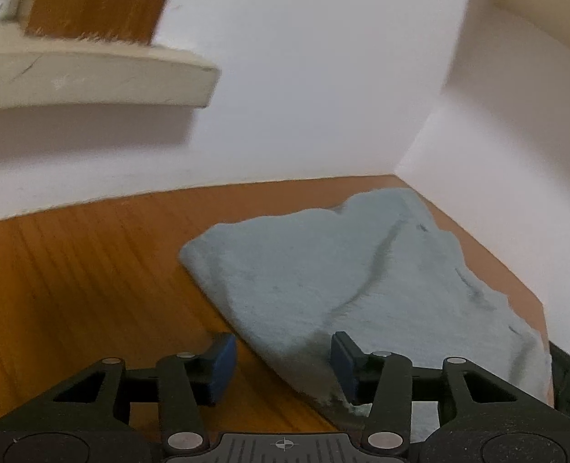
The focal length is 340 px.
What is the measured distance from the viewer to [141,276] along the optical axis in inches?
7.53

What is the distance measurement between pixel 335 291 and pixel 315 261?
1.09 inches

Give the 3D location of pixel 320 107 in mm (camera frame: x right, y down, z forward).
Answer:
(38, -136, 351)

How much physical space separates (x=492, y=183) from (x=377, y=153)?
0.25 metres

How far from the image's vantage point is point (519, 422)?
2.05 inches

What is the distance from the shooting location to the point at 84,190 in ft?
0.69

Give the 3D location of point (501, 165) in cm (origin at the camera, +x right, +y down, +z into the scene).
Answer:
(41.2, -13.3, 54.3)

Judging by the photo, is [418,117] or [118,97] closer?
[118,97]

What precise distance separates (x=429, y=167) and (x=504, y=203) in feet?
0.56

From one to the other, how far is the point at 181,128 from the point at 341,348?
0.20 meters

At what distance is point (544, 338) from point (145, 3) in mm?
615

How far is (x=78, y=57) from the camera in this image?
122 millimetres

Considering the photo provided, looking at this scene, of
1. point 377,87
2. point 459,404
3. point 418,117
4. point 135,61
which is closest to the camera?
point 459,404

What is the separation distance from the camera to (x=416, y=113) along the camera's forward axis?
0.55 metres

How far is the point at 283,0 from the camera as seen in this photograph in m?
0.22

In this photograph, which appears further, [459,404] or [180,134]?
[180,134]

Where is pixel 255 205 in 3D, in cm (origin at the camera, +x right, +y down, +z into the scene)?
(-2.7, -2.5, 31.9)

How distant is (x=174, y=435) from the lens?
0.187 ft

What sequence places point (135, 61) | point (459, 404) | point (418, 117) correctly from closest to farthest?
point (459, 404) → point (135, 61) → point (418, 117)

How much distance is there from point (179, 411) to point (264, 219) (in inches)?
7.22

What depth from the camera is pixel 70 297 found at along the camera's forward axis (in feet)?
0.51

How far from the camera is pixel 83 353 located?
0.14 metres

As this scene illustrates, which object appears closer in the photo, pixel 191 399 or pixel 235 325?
pixel 191 399
